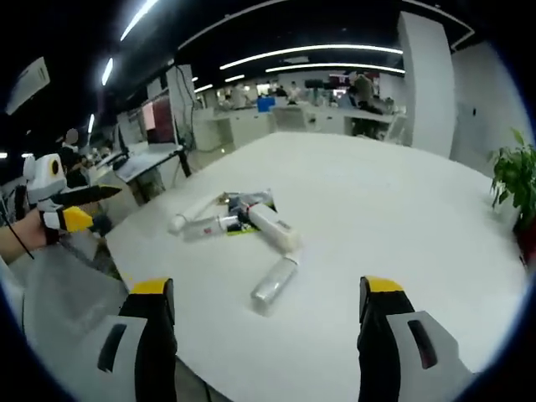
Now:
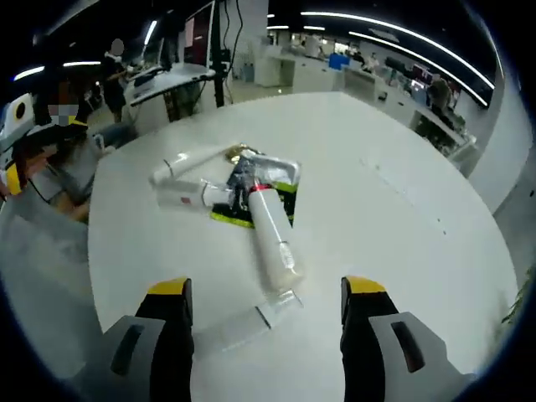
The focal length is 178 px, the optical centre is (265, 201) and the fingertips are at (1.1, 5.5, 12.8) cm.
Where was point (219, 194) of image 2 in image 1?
[229, 219]
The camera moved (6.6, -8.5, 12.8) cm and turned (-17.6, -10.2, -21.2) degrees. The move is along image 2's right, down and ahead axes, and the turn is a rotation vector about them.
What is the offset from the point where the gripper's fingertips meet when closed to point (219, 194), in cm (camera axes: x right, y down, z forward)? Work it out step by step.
Same point in image 1: (229, 219)
Lens distortion: small
Without the rotation = (229, 219) rotated by (17.6, 10.2, 21.2) degrees = (266, 156)
Parallax in x = 266 - 219 = 47 px
Pixels from centre = 266 - 265 = 1 px
Depth = (focal length * move right - pixels from centre * move ahead) / parallax = (178 * 6.6 - 1 * 12.8) / 47 = (1174.8 - 12.8) / 47 = 1162 / 47 = 24.7 cm
Right of the camera: about -6.6 cm
Down from the camera: about -1.0 cm
From the fingertips = (right, down, depth) - fingertips = (-6.6, -1.0, 24.7) - (1.1, 5.5, 12.8) = (-7.7, -6.5, 11.9) cm
Between the fingers? no
